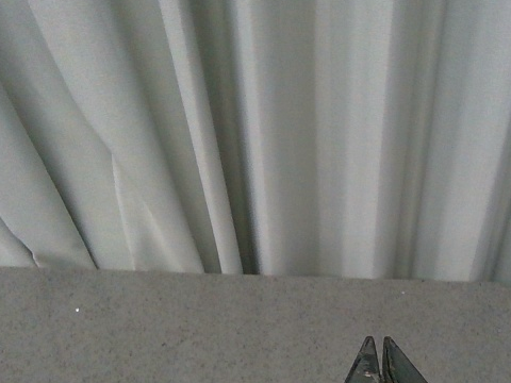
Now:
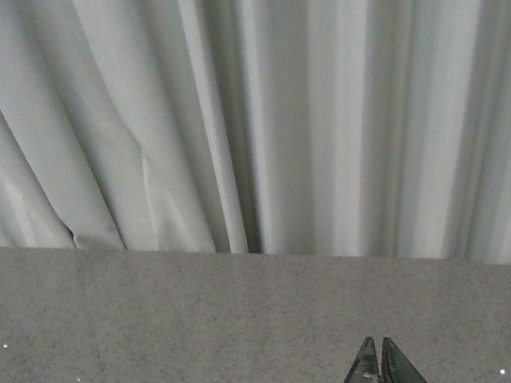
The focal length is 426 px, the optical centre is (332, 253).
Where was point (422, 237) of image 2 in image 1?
[447, 257]
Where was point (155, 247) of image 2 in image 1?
[132, 266]
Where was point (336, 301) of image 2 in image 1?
[350, 341]
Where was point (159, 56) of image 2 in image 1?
[129, 36]
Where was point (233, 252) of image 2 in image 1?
[225, 273]
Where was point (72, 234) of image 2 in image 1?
[31, 252]
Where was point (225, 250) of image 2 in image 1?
[214, 271]
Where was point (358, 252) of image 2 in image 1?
[371, 274]
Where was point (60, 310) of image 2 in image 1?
[8, 352]
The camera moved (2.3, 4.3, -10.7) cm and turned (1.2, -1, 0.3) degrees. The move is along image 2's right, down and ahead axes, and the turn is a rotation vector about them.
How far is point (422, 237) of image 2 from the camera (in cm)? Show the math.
Same point in image 1: (447, 257)
Lens distortion: small
With the camera's turn undone = (447, 257) rotated by (-1.2, 1, -0.3) degrees = (455, 265)
Disparity in x = 455 - 422 = 33 px
Pixels from centre = 455 - 332 = 123 px
Depth = (focal length × move right - pixels from centre × move ahead) / disparity = (426 × 2.3 - 123 × (-10.7)) / 33 = (979.8 - (-1316.1)) / 33 = 2295.9 / 33 = 69.6 cm
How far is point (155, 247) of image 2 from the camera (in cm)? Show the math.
Same point in image 1: (132, 266)
Lens distortion: small
With the camera's turn undone = (132, 266) rotated by (-1.2, 1, -0.3) degrees = (141, 276)
Disparity in y = 276 - 247 = 29 px
Pixels from centre = 276 - 253 = 23 px
Depth = (focal length × move down - pixels from centre × move ahead) / disparity = (426 × 4.3 - 23 × (-10.7)) / 29 = (1831.8 - (-246.1)) / 29 = 2077.9 / 29 = 71.7 cm
